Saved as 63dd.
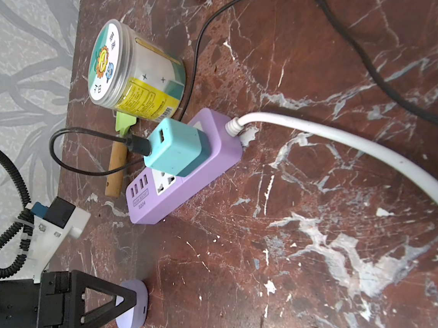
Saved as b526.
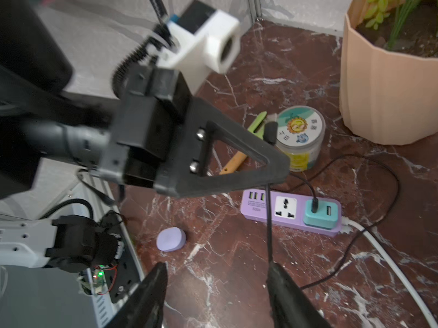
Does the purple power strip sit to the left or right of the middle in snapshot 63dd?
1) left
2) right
1
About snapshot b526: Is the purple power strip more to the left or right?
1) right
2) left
1
